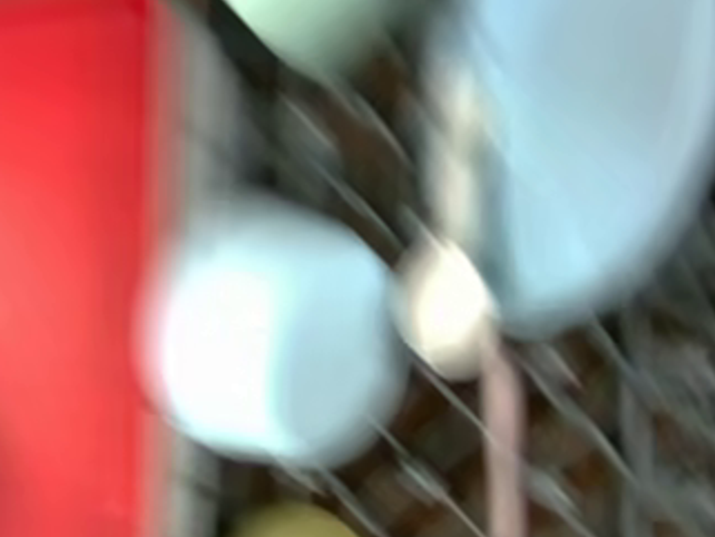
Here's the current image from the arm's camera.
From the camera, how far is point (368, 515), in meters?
0.381 m
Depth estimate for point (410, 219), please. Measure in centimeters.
41.2 cm
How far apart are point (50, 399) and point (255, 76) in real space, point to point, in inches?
9.0 in
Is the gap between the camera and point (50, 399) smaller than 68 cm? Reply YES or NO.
YES
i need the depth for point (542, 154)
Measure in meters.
0.347 m
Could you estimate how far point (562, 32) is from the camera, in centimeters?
34.3 cm
